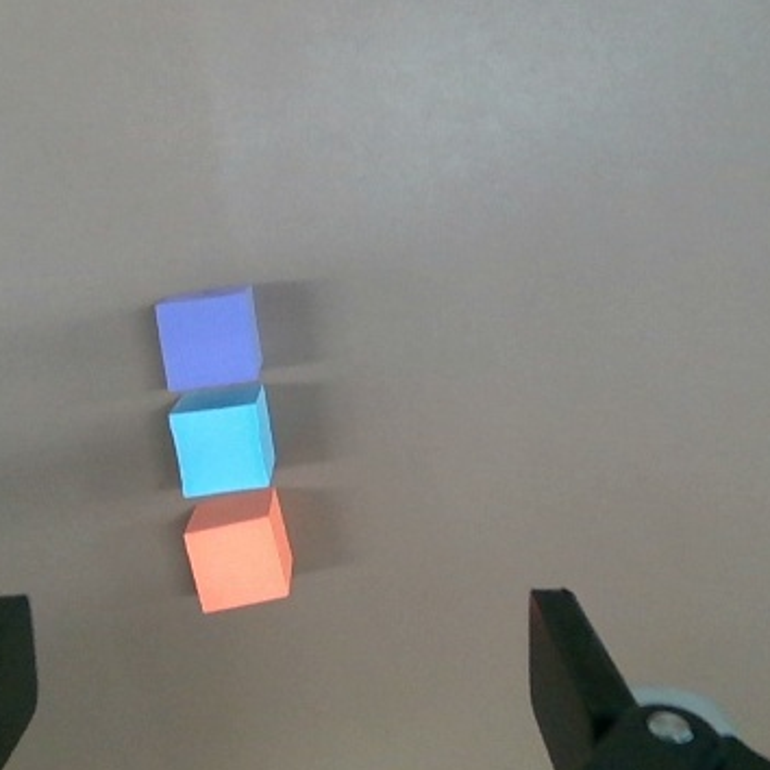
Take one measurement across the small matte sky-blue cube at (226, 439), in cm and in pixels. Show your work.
Real span ≈ 6.5 cm
Edge pixels: (175, 447), (270, 433)
Apparent span = √((270 − 175)² + (447 − 433)²) = 96 px
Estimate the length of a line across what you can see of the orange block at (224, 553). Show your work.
Real span ≈ 7.0 cm
Edge pixels: (189, 562), (286, 538)
Apparent span = √((286 − 189)² + (562 − 538)²) = 100 px
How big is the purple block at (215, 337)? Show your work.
Real span ≈ 6.4 cm
Edge pixels: (162, 345), (257, 332)
Apparent span = √((257 − 162)² + (345 − 332)²) = 96 px
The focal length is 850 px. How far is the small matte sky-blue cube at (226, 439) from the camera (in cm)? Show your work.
Distance from the camera = focal length × real span / apparent span = 850 × 6.5 / 96 = 57.6 cm
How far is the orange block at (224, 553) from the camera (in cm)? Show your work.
Distance from the camera = focal length × real span / apparent span = 850 × 7.0 / 100 = 59.5 cm
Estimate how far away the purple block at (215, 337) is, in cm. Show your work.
Distance from the camera = focal length × real span / apparent span = 850 × 6.4 / 96 = 56.7 cm
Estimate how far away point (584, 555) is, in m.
0.654
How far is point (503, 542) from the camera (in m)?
0.652
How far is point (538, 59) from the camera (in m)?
0.594
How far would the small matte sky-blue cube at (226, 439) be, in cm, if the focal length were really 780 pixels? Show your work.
Distance from the camera = focal length × real span / apparent span = 780 × 6.5 / 96 = 52.8 cm
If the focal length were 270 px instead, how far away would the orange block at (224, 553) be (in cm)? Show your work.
Distance from the camera = focal length × real span / apparent span = 270 × 7.0 / 100 = 18.9 cm
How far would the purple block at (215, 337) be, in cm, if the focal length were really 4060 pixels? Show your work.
Distance from the camera = focal length × real span / apparent span = 4060 × 6.4 / 96 = 270.7 cm
